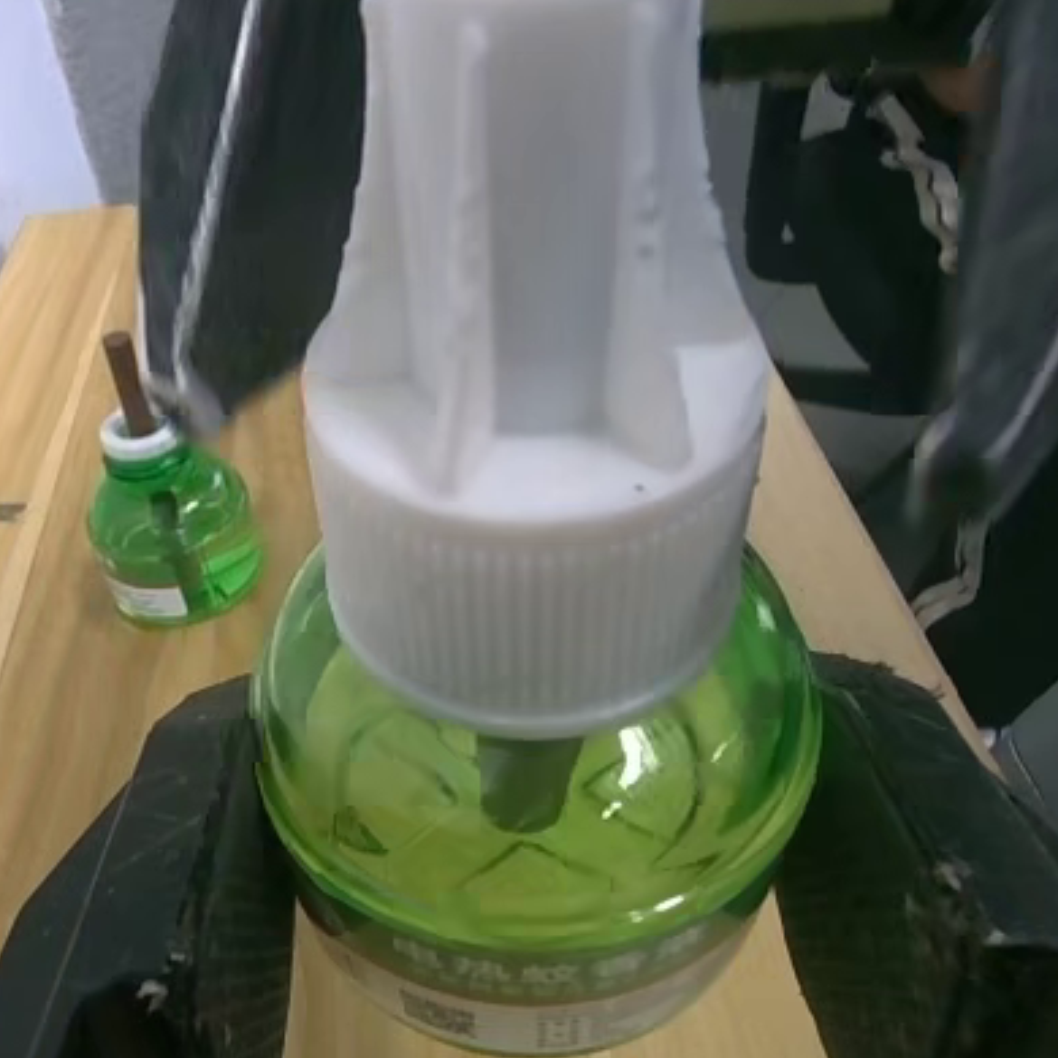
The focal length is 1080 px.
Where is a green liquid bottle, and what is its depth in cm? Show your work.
Pixel: (174, 538)
Edges: (150, 436), (193, 618)
Apparent size = √((193 − 150)² + (618 − 436)²) = 187 px
Real size ≈ 4.9 cm
Distance = focal length × real size ÷ apparent size = 1080 × 4.9 ÷ 187 = 28.3 cm
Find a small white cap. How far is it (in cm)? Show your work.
Pixel: (535, 373)
Edges: (307, 359), (766, 359)
Apparent size = 766 − 307 = 459 px
Real size ≈ 2.6 cm
Distance = focal length × real size ÷ apparent size = 1080 × 2.6 ÷ 459 = 6.1 cm
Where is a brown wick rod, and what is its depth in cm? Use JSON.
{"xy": [120, 348], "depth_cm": 25.4}
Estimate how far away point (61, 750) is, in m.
0.26
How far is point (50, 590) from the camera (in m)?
0.30
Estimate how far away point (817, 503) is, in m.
0.30
